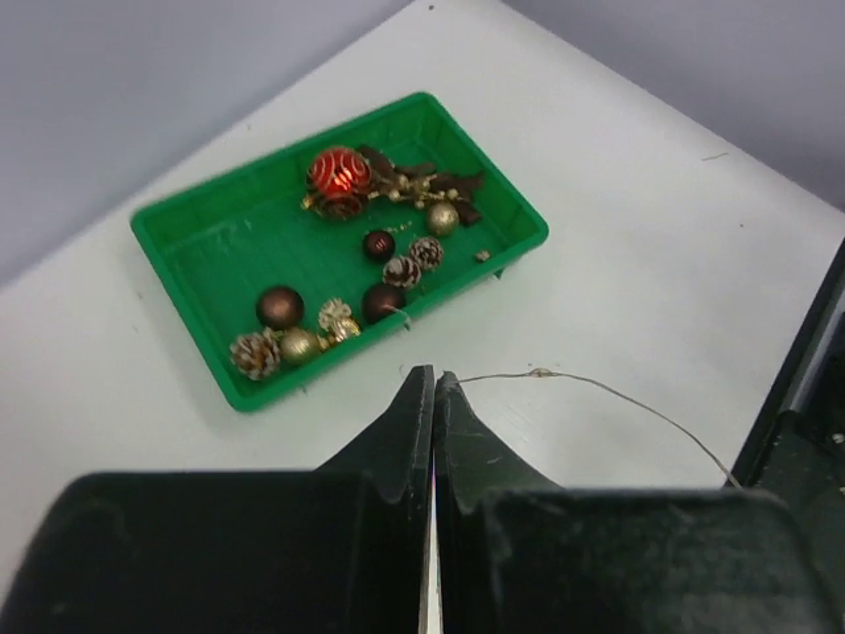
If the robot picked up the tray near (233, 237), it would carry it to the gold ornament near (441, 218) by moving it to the right in the frame.
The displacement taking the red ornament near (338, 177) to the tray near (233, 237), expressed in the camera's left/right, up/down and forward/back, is 124 mm to the left, 59 mm down and 29 mm forward.
